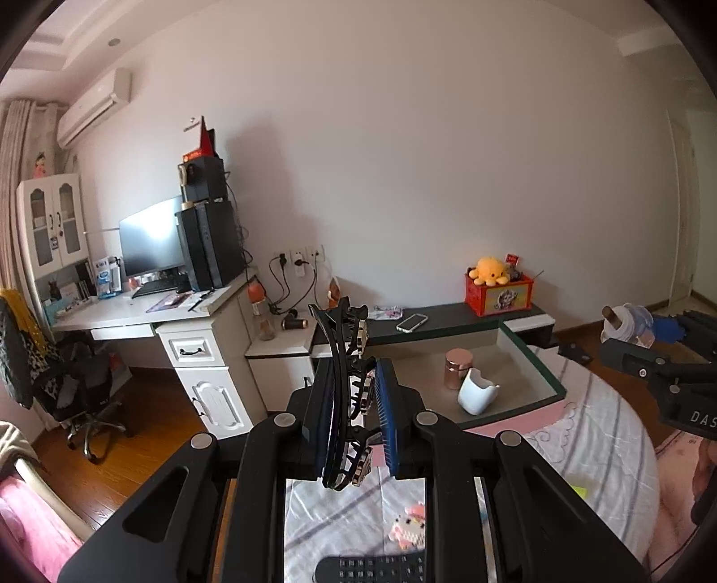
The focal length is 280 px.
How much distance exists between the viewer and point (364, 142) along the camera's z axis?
1.174 metres

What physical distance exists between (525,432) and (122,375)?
97.32 inches

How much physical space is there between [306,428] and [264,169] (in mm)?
1385

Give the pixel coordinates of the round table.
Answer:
(596, 431)

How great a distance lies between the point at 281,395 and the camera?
1205mm

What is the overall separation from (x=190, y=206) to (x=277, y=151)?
19.93 inches

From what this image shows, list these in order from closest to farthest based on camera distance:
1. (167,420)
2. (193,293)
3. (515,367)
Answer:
(515,367) < (193,293) < (167,420)

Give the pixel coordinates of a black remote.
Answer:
[372,570]

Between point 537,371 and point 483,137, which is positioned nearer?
point 537,371

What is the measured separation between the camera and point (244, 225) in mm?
1309

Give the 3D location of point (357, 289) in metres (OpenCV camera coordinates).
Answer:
(0.030, -0.025, 1.418)

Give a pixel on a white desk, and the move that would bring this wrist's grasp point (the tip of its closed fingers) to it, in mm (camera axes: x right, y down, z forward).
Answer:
(197,354), offset (-602, 201, 816)

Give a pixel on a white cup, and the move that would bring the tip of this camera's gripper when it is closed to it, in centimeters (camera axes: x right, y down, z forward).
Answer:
(477, 397), offset (17.0, 10.3, 19.6)

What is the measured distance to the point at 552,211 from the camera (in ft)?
4.077

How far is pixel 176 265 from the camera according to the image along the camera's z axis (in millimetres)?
1215

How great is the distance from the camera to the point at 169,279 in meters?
1.277

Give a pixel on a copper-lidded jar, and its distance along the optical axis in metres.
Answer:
[457,368], 0.385 metres

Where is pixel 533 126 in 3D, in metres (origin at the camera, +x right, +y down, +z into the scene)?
(1.026, -0.950, 1.087)

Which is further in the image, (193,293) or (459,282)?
(459,282)

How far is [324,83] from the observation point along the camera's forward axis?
1.069 metres

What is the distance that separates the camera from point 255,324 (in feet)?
3.987

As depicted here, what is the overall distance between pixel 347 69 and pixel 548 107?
118.7 cm
